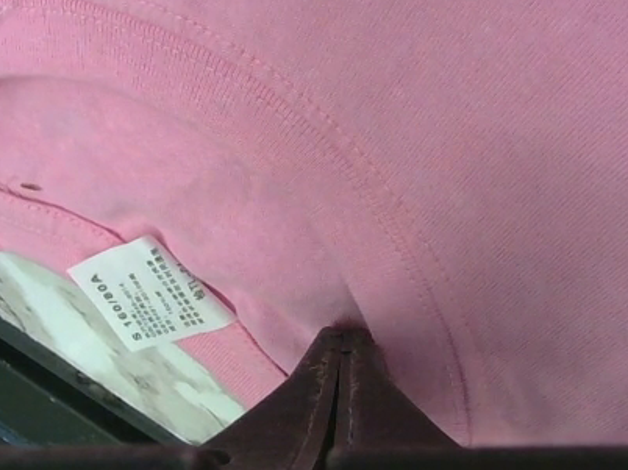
Q1. Q: distance between the point at x=163, y=344 and the point at x=263, y=116 in cm?
A1. 10 cm

Q2. camera to the point at x=263, y=116 distance pls
Give it in cm.
A2. 12 cm

Q3. Checking: how far is the point at x=499, y=423 from my camera right now in cm?
A3. 14 cm

